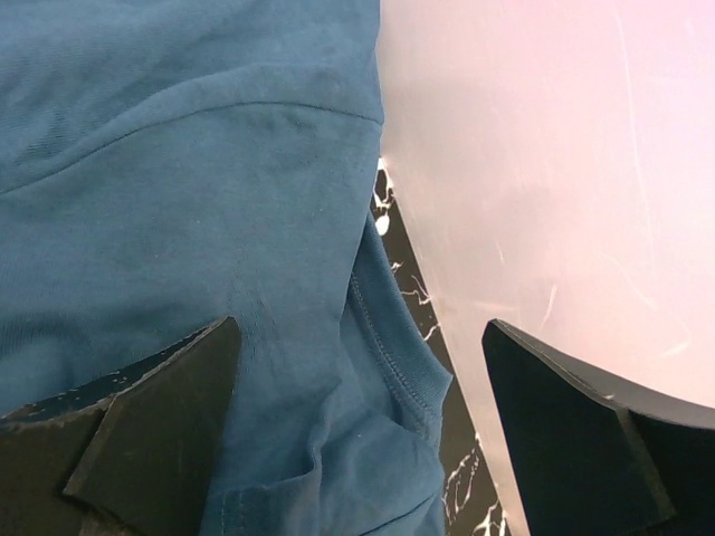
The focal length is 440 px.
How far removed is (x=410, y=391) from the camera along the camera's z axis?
0.590 ft

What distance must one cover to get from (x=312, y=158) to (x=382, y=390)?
95 millimetres

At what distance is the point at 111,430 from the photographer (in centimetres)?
7.5

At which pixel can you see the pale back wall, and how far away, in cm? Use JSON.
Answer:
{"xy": [559, 168], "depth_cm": 18.6}

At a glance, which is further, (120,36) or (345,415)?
(345,415)

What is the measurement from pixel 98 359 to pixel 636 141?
195 mm

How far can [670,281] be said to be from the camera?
0.174 metres

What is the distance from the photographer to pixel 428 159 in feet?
0.735

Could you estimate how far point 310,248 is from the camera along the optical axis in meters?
0.154

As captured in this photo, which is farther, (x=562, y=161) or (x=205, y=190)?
(x=562, y=161)

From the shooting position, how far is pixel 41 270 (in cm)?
10.5

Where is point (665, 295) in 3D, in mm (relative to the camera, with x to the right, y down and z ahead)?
(124, 9, 177)

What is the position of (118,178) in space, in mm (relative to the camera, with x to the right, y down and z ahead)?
(-64, -25, 115)

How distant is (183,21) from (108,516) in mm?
129

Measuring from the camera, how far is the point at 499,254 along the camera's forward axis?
0.218m

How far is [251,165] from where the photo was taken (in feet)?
0.464

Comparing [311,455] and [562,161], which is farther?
[562,161]
